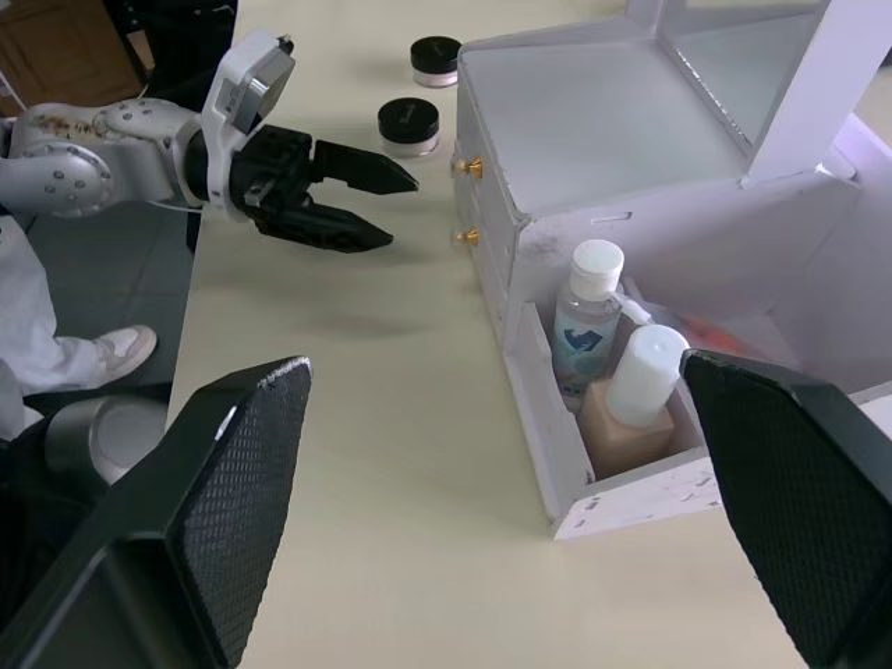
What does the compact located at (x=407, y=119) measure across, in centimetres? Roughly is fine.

approximately 5 centimetres

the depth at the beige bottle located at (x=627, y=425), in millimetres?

approximately 241 millimetres

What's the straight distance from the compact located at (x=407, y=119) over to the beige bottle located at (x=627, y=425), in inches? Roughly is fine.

approximately 13 inches

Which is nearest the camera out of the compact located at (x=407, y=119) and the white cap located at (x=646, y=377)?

the white cap

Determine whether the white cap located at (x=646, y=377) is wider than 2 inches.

no

